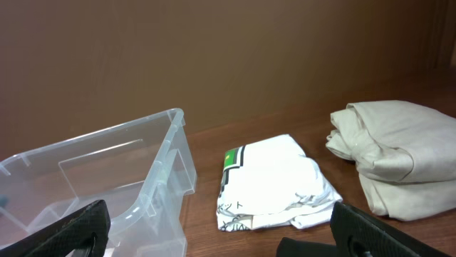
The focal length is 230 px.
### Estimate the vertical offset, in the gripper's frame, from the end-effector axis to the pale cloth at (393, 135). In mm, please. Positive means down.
64

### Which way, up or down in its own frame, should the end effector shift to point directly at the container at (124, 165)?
down

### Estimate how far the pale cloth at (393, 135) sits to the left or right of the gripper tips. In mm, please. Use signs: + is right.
220

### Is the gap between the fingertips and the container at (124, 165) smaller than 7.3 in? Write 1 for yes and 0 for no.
0

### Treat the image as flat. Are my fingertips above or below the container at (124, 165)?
below

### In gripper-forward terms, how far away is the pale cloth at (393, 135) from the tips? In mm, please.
201

